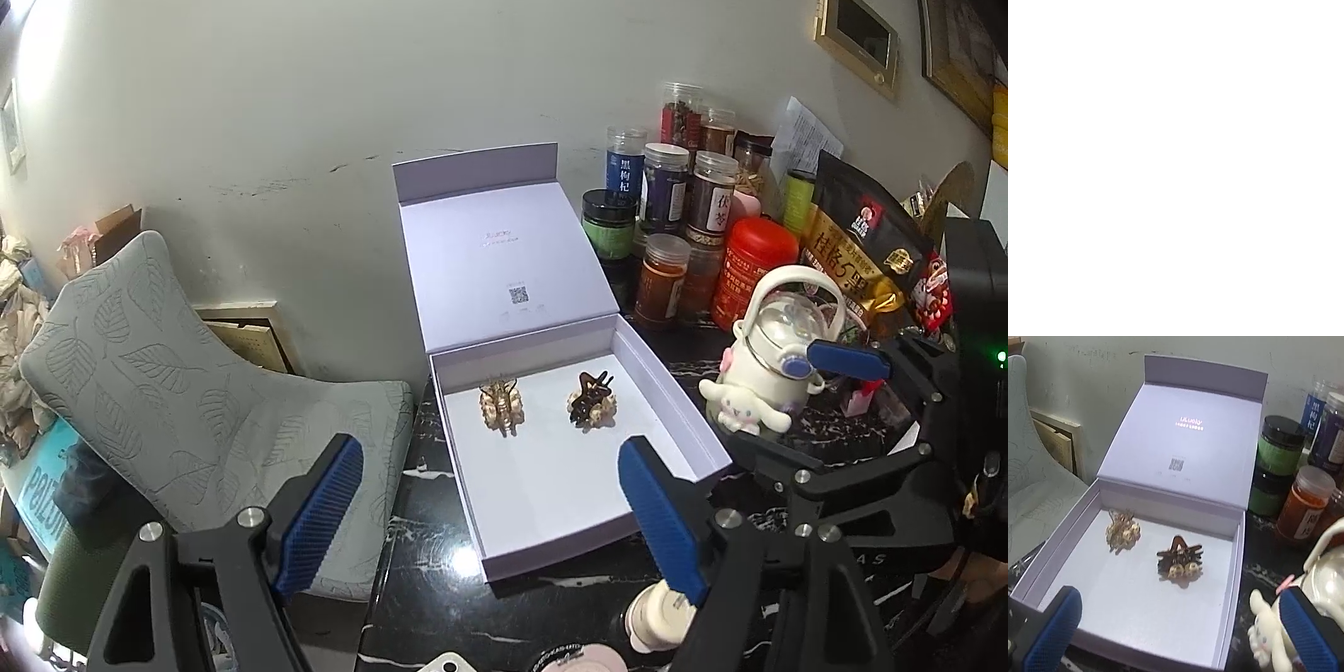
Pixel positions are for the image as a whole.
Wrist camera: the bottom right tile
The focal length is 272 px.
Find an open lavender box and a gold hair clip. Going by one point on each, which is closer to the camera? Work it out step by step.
Open lavender box: pixel (1050, 556), depth ≈ 30.1 cm
Gold hair clip: pixel (1123, 534), depth ≈ 35.8 cm
Compare the depths: 30.1 < 35.8
Closer to the camera: open lavender box
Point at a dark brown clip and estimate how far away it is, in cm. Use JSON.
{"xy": [1180, 563], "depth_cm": 33.2}
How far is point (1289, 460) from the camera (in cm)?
38.1
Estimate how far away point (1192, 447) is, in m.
0.40
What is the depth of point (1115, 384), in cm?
67.5
